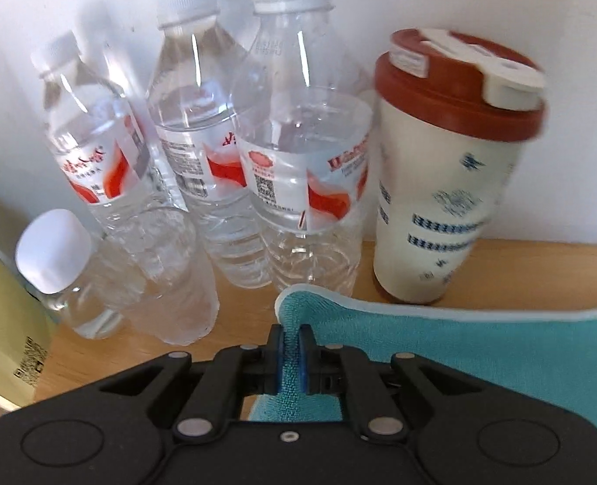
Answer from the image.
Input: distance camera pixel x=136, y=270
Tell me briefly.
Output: Estimated at 20.2cm.
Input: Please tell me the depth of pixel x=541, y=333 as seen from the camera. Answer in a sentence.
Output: The camera is 18.4cm from pixel x=541, y=333.
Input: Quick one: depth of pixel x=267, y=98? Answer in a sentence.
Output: It's roughly 12.3cm from the lens.
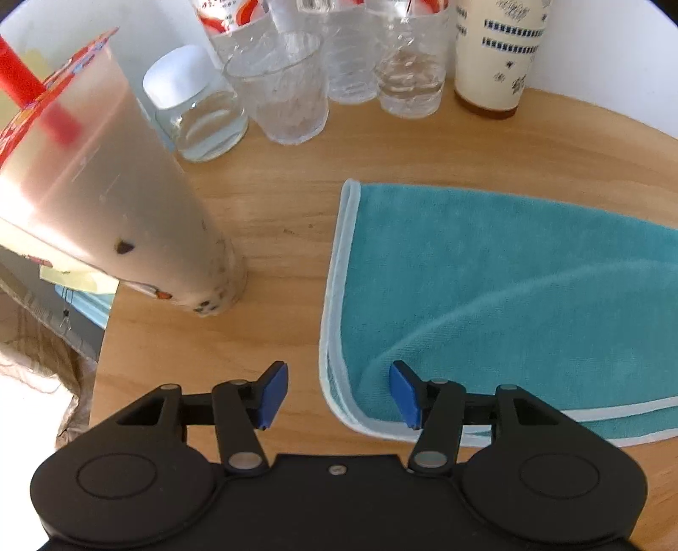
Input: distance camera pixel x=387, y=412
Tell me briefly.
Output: Estimated at 16.7cm.
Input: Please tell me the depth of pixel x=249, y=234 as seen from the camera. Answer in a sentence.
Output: The camera is 22.8cm from pixel x=249, y=234.
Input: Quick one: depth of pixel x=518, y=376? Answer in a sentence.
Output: It's roughly 16.0cm from the lens.
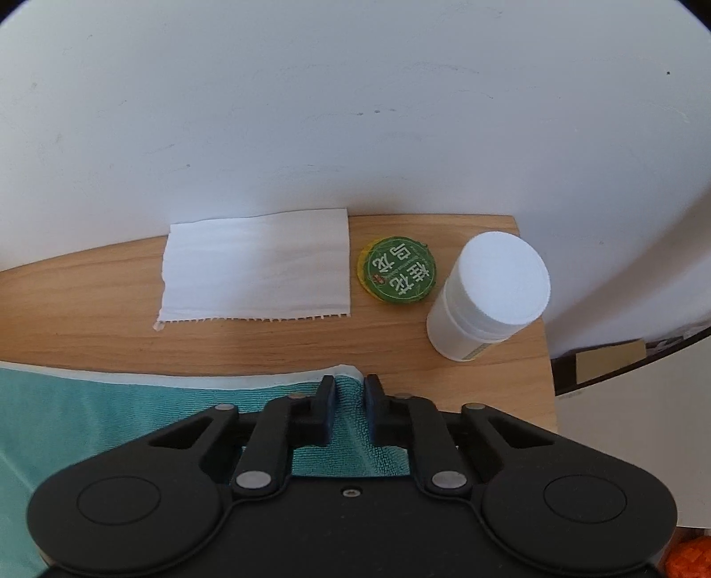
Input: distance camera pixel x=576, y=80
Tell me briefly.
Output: Estimated at 10.5cm.
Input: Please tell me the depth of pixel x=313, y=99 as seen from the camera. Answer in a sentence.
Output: The camera is 13.1cm from pixel x=313, y=99.
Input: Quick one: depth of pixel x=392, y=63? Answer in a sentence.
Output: It's roughly 11.3cm from the lens.
